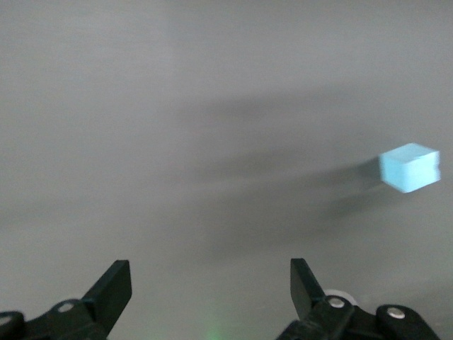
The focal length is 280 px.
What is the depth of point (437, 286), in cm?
66.9
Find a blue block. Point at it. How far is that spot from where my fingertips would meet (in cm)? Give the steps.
Where the fingertips would meet: pixel (211, 276), depth ≈ 16.4 cm
Blue block: pixel (408, 167), depth ≈ 46.3 cm
Forward = object depth - fingertip depth = 46.3 - 16.4 = 29.9 cm
Right of the fingertips ≈ 31.7 cm
Down from the fingertips ≈ -7.2 cm
Distance = sqrt(forward^2 + right^2 + down^2) = sqrt(29.9^2 + 31.7^2 + (-7.2)^2) = 44.2 cm
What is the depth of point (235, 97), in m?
0.423
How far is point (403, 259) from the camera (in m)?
0.616
